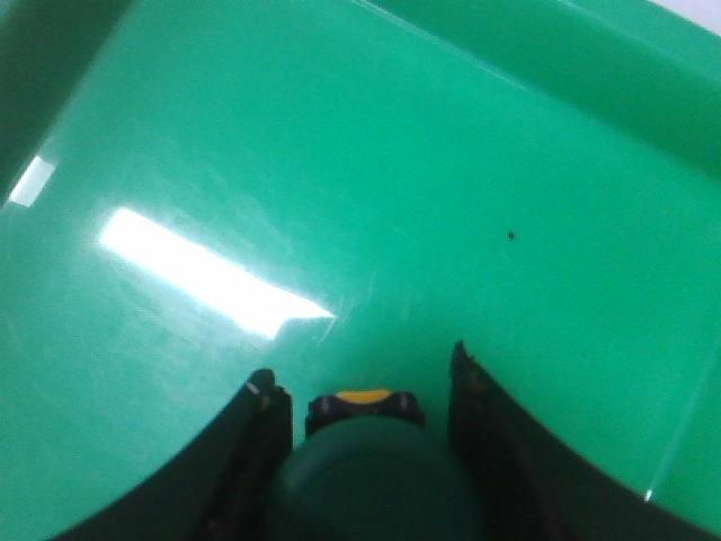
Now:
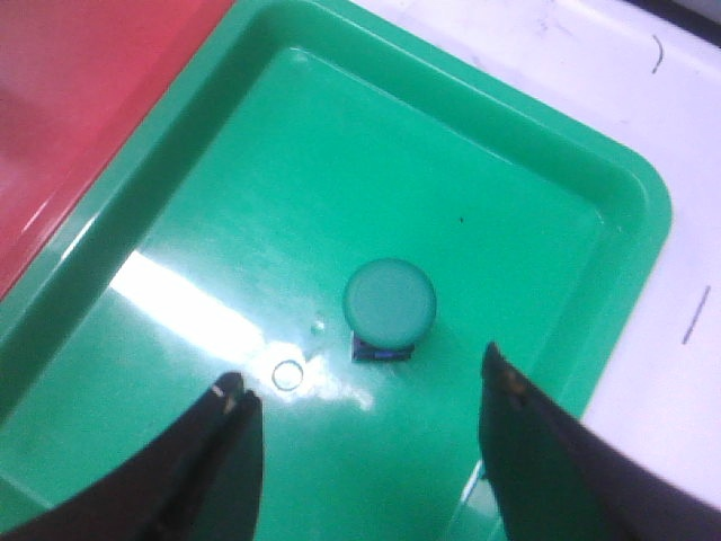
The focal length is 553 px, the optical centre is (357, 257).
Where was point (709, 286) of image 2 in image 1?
out of view
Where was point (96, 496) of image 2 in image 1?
on the gripper
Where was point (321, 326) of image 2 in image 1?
hidden
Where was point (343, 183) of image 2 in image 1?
[301, 179]
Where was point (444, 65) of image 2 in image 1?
out of view
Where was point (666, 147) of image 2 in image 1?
out of view
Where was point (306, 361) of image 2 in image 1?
hidden
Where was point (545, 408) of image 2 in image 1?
on the gripper
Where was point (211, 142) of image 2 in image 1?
[70, 117]
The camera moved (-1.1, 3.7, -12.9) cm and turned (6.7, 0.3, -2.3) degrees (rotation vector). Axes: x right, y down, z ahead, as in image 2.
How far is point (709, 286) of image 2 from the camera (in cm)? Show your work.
Match in image 1: out of view, so can't triangulate
Depth ~ 30.9 cm
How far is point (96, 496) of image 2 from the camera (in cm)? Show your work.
Match in image 1: it moves with the camera, so can't triangulate
Depth ~ 7.1 cm
